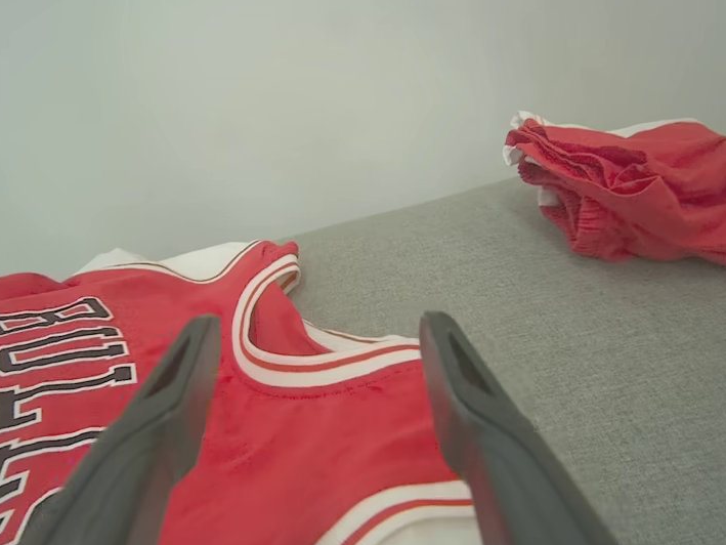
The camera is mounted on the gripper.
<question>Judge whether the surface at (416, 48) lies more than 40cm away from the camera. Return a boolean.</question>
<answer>True</answer>
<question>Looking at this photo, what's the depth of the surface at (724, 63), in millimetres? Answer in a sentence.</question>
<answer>The depth of the surface at (724, 63) is 593mm.</answer>
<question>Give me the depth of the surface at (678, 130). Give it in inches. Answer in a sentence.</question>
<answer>The surface at (678, 130) is at a depth of 14.4in.</answer>
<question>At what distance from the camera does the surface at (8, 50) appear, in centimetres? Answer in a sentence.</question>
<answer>Along the camera's viewing axis, the surface at (8, 50) is 51.8cm out.</answer>
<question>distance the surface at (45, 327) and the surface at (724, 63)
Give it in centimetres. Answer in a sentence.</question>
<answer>From the surface at (45, 327) to the surface at (724, 63) it is 72.4cm.</answer>
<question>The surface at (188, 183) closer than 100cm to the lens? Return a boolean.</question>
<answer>True</answer>
